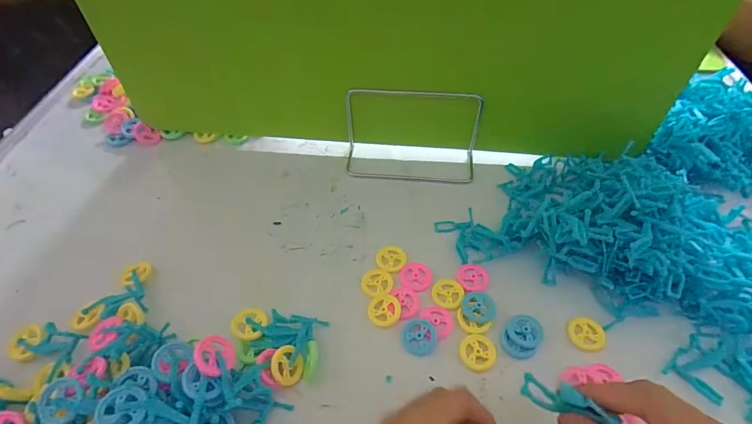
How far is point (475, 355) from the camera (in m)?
0.339
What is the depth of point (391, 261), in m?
0.397
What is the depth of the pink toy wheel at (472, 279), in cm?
38.9
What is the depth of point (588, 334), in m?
0.350
